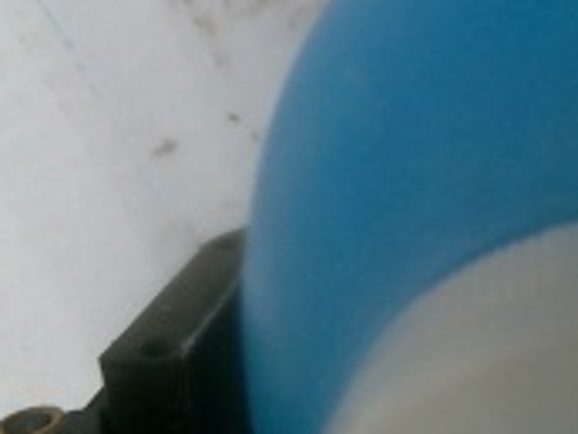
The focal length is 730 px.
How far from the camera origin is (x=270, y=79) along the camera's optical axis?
21.3 centimetres

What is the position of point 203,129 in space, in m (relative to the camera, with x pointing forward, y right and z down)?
(0.223, -0.023, -0.025)

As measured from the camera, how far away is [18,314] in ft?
0.842

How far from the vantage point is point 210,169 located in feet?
0.740

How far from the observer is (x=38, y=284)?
252 mm

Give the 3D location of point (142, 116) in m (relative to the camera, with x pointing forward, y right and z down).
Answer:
(0.227, -0.040, -0.029)

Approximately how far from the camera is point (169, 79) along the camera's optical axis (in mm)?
222

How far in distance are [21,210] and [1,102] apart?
0.032 m

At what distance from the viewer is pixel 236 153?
22.2 centimetres

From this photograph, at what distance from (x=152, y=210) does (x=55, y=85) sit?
0.146ft

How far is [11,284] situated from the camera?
0.254m

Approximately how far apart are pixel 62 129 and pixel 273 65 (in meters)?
0.068

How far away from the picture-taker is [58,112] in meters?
0.235

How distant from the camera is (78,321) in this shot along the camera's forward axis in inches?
9.89

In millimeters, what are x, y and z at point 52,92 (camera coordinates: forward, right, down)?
(234, -66, -36)

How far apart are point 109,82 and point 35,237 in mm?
56
